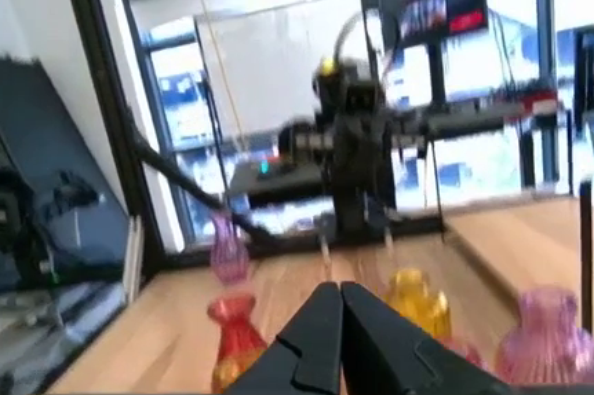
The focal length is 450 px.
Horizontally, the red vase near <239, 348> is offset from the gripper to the left.
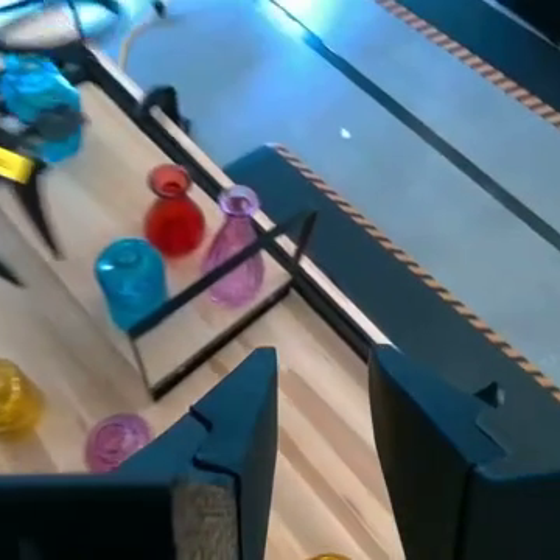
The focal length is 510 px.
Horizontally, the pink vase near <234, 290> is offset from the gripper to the left.
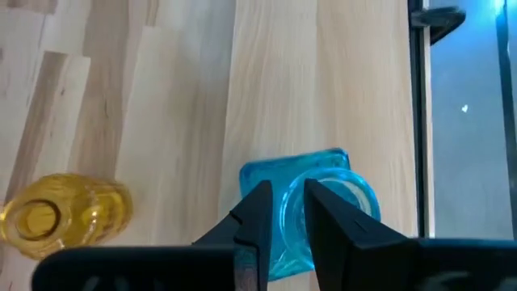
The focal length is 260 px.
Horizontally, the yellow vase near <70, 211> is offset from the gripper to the left.
